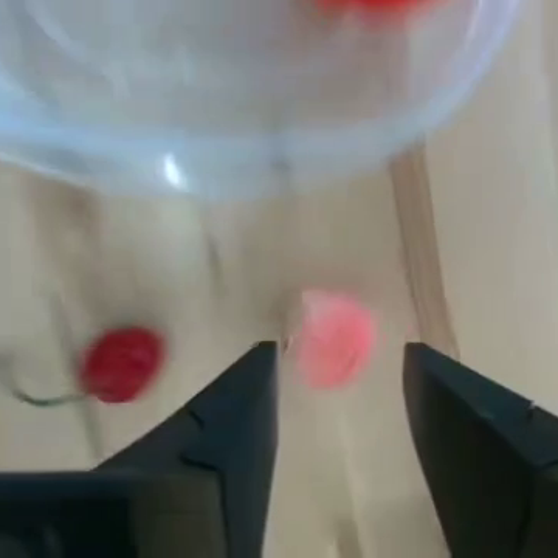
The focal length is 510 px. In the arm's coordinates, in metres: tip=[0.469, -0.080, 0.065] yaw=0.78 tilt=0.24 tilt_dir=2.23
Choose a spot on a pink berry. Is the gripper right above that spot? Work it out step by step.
Pink berry: pixel (332, 337)
Spot straight below the gripper: (331, 310)
Error right in the image ≈ 0.000 m
Error up in the image ≈ -0.010 m
Image right, in the arm's axes = (cos(yaw), sin(yaw)) = (cos(0.78), sin(0.78)) = (0.711, 0.703)
Image up, in the arm's axes = (-sin(yaw), cos(yaw)) = (-0.703, 0.711)
Move = error right × image right + error up × image up = 0.000 × (0.711, 0.703) + (-0.010) × (-0.703, 0.711) = (0.007, -0.007) m
Goal = tip + move = (0.469, -0.080) + (0.007, -0.007) = (0.476, -0.087) m
Length of the move = √(0.007² + (-0.007)²) = 0.010 m
Lined up (within 0.02 m)? 0.010 < 0.02, so yes
